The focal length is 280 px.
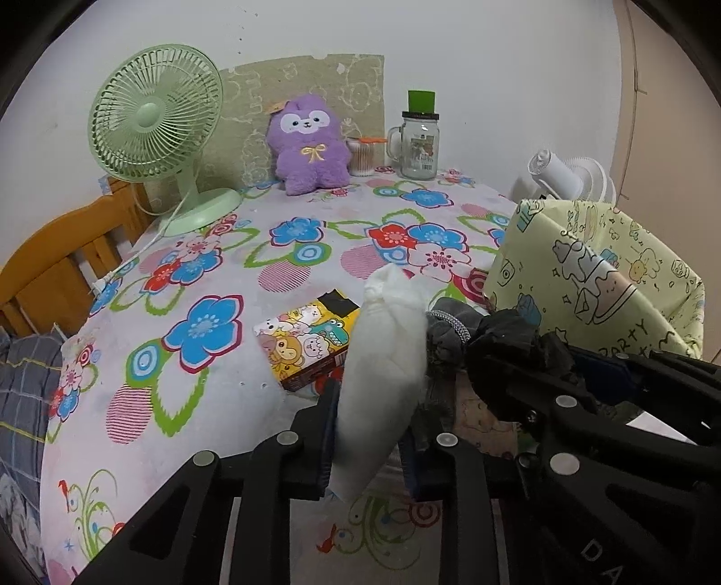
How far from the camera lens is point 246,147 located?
469 mm

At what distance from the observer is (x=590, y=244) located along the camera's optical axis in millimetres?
218

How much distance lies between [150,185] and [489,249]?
0.669m

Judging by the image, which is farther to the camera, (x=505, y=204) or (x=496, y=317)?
(x=505, y=204)

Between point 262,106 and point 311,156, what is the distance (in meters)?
0.193

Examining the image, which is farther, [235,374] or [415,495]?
[235,374]

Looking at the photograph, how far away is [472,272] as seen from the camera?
0.864 ft

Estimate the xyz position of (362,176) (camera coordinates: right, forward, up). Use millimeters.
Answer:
(-2, 514, 281)

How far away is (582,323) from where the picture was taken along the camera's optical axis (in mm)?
127

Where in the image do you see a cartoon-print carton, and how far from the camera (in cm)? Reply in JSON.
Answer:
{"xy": [307, 347], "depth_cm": 16.9}

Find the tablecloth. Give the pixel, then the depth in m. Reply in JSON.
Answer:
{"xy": [180, 270], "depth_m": 0.289}

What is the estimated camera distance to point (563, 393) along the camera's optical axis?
0.225 ft

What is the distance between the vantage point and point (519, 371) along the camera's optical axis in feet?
0.287

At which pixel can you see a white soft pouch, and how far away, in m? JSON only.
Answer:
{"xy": [388, 374], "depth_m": 0.085}

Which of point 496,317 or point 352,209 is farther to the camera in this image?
point 352,209

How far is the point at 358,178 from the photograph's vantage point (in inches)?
19.71

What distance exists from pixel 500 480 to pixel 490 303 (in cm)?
17.8

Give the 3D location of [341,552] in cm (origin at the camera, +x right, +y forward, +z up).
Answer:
(-1.1, 10.2, -12.0)

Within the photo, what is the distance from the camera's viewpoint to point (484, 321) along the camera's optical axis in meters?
0.116

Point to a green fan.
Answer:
[156, 122]

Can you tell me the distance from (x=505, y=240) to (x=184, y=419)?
0.858 ft

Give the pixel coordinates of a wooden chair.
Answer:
[54, 279]
